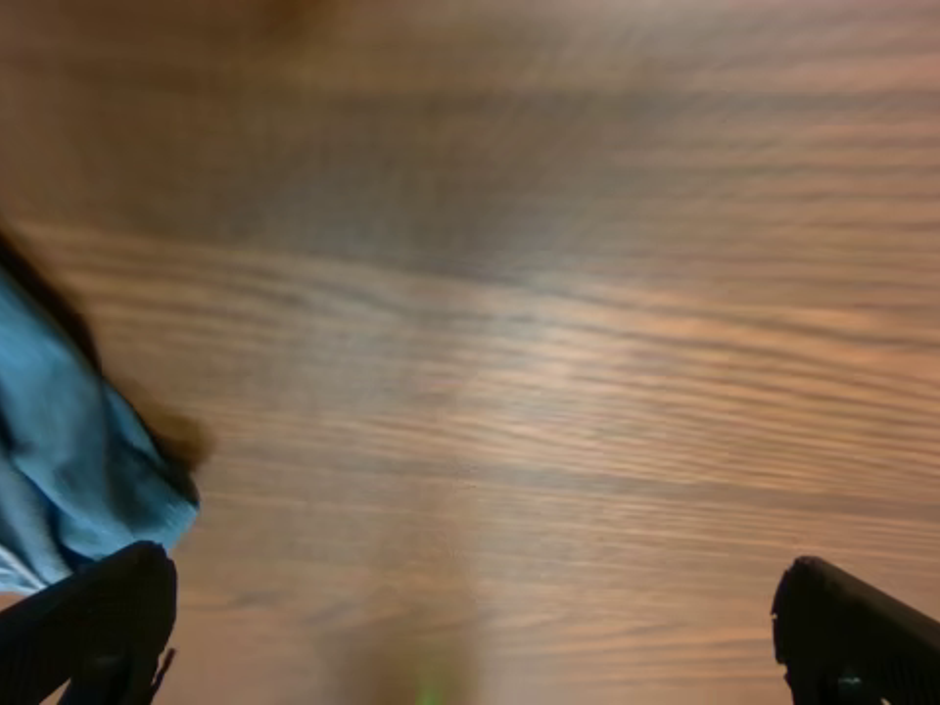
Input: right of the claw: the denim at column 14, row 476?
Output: No.
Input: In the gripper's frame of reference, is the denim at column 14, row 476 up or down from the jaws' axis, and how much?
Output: Down 0.028 m.
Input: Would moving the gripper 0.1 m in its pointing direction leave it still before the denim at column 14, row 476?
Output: No.
